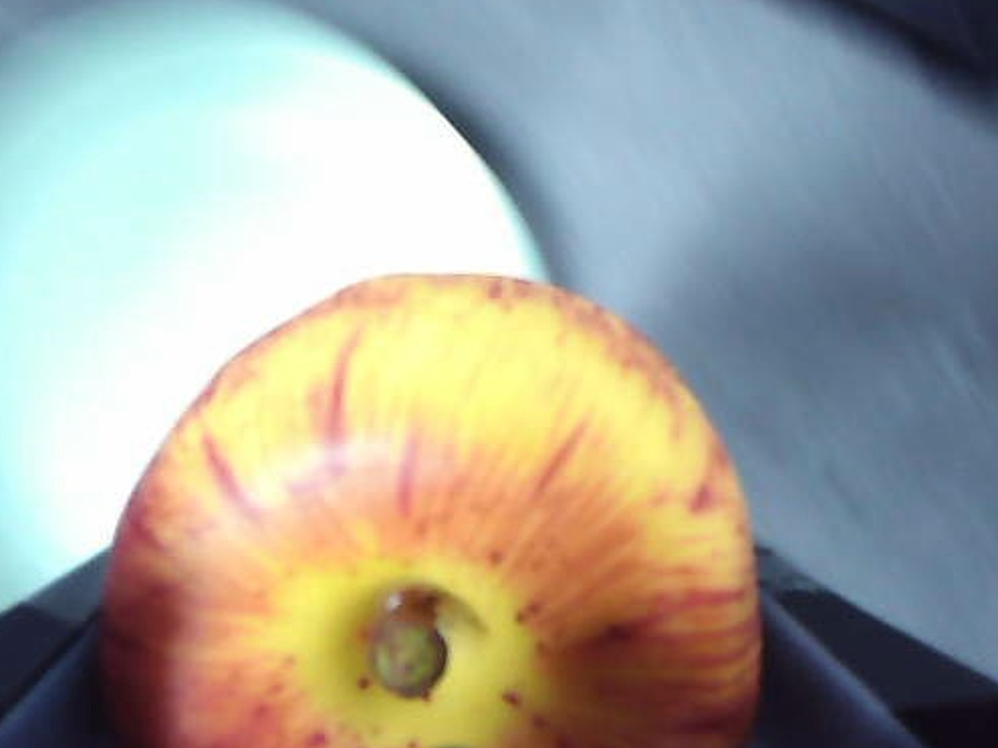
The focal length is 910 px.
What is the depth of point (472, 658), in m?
0.094
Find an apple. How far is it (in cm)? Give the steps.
Pixel: (442, 523)
Opposite edges: (113, 553), (751, 553)
Span in pixels = 751 - 113 = 638 px
True span ≈ 7.0 cm
Depth = focal length · true span / span in pixels = 910 · 7.0 / 638 = 10.0 cm
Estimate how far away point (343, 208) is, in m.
0.279
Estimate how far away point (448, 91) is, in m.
0.287
